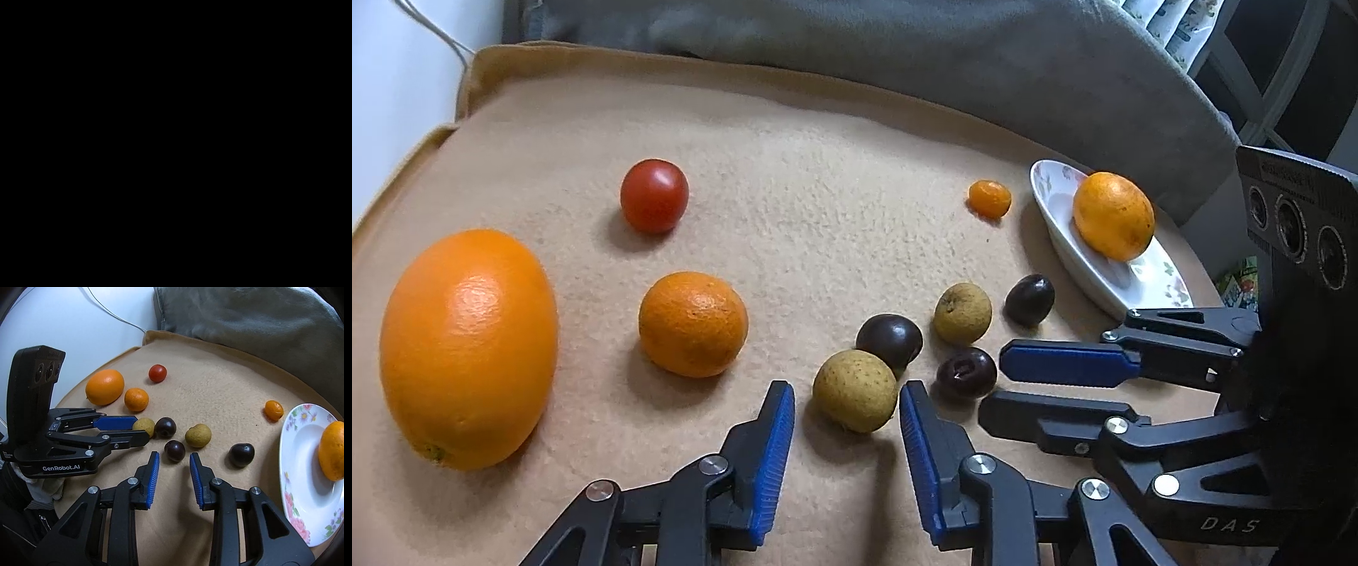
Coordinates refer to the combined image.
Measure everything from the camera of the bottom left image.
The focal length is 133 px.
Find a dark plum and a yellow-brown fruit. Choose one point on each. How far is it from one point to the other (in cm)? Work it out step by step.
Dark plum: pixel (174, 450), depth: about 12.5 cm
Yellow-brown fruit: pixel (144, 426), depth: about 14.7 cm
Difference in the image plane: about 4.0 cm
Depth difference = 14.7 - 12.5 = 2.2 cm
Distance = sqrt(difference in the image plane^2 + depth difference^2) = sqrt(4.0^2 + 2.2^2) = 4.6 cm
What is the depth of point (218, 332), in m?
0.21
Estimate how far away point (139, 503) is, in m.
0.06
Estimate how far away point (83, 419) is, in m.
0.14
